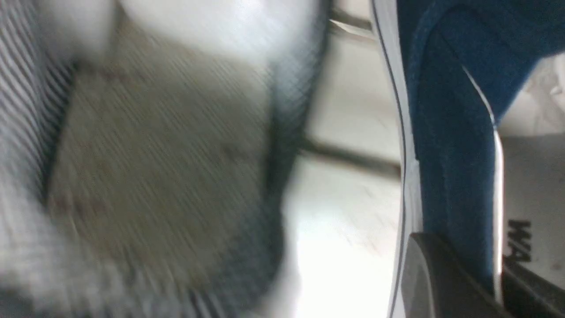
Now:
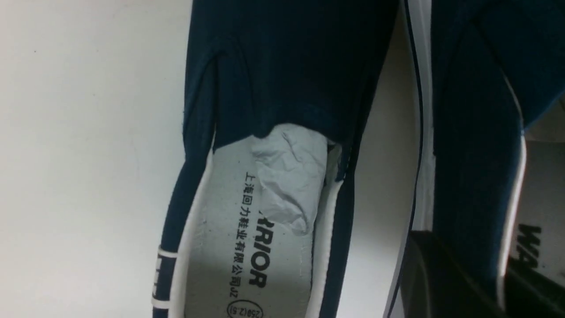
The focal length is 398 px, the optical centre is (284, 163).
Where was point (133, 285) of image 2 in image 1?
out of view
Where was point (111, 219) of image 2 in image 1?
out of view
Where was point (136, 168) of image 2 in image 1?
out of view
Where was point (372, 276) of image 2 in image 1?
out of view
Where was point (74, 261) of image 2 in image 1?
out of view
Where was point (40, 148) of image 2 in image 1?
out of view
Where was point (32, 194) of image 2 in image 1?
out of view
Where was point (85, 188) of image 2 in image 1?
out of view
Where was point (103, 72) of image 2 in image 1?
out of view
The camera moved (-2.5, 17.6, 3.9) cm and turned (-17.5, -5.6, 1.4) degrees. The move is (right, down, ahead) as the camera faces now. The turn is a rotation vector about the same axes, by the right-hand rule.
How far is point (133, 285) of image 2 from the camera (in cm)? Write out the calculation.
Match in image 1: out of view, so can't triangulate
Depth ≈ 21.7 cm
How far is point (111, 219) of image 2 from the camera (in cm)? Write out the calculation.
Match in image 1: out of view, so can't triangulate
Depth ≈ 21.5 cm
